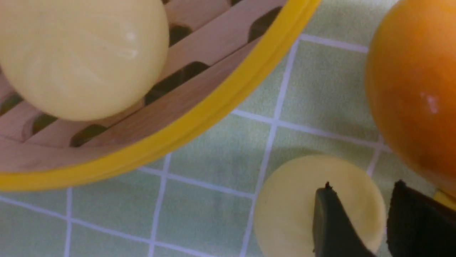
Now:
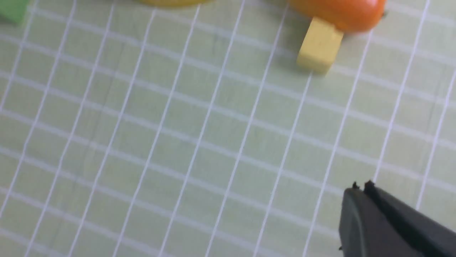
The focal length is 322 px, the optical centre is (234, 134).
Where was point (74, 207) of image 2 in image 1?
out of view
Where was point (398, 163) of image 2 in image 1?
out of view
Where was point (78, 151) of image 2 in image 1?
out of view
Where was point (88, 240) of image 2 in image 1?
out of view
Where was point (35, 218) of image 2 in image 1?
out of view
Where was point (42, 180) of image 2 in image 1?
out of view
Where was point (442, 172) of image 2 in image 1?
out of view
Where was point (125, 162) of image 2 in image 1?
out of view
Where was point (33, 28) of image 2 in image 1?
out of view
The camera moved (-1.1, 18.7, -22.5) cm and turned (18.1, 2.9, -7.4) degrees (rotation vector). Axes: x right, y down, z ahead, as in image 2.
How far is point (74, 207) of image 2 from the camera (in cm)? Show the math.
In image 1: out of view, so can't triangulate
Depth by eye ≈ 38.0 cm
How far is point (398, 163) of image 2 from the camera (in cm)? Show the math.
In image 1: out of view, so can't triangulate
Depth by eye ≈ 34.6 cm
